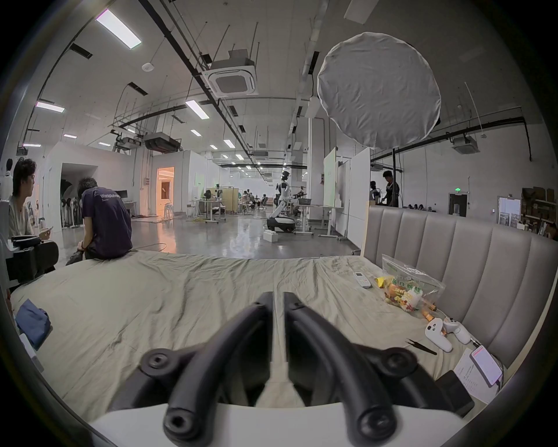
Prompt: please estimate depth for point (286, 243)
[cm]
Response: 325.9 centimeters

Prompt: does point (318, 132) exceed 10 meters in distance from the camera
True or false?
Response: false

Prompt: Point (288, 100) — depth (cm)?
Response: 524.0 centimeters

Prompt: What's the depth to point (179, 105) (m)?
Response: 3.579 meters

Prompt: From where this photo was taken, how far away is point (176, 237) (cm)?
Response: 330.6 centimeters

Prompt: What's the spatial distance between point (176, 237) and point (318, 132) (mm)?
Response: 5792 millimeters

